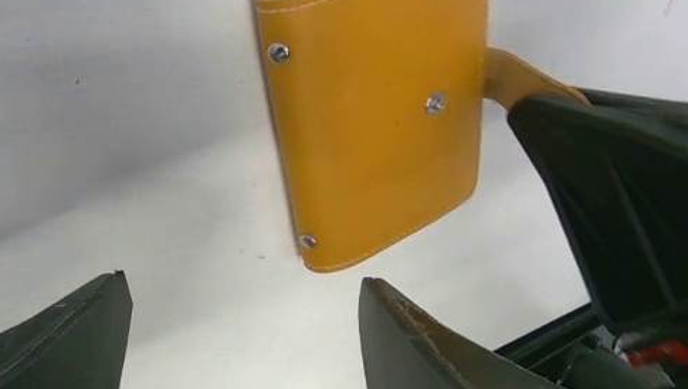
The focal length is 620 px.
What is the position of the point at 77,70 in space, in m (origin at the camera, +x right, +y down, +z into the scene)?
(-0.068, -0.031, 0.149)

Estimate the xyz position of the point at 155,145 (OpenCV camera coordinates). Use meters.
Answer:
(-0.055, -0.014, 0.173)

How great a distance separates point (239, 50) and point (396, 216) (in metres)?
0.091

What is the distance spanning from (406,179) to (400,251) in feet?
0.192

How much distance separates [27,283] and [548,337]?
1.205ft

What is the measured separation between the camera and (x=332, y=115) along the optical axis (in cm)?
19.5

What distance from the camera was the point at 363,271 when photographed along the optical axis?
0.883 ft

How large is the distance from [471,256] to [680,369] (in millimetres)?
147

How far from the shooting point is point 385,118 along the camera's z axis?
20.9 cm

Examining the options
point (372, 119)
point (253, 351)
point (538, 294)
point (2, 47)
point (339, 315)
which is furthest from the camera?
point (538, 294)

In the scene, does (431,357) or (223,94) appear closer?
(431,357)

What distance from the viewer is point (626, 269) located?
0.197 m

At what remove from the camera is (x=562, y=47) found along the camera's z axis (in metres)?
0.294

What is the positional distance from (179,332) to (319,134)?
0.086m

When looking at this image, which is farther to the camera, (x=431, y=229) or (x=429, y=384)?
(x=431, y=229)

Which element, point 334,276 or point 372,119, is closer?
point 372,119

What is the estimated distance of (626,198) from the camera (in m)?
0.192

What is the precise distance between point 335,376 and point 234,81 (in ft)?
0.537

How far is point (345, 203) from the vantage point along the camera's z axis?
21.7 cm

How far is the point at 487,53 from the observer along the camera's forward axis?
23.3 cm

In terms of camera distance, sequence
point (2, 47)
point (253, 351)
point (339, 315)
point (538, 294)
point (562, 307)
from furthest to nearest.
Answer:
1. point (562, 307)
2. point (538, 294)
3. point (339, 315)
4. point (253, 351)
5. point (2, 47)

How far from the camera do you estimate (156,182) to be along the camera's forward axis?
0.179 meters

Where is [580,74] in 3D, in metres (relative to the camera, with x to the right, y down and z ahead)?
(0.112, -0.057, 0.315)
